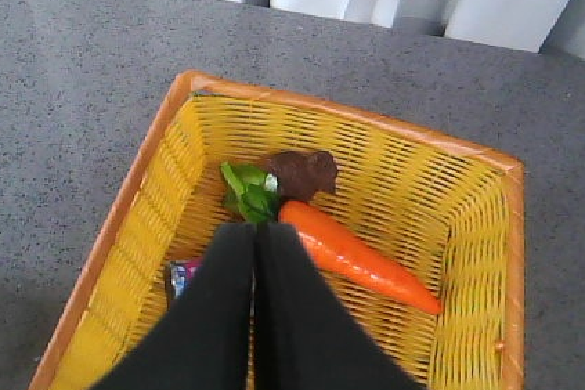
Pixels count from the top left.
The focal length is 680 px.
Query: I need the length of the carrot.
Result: Approx. 132 mm
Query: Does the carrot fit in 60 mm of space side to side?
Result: Yes
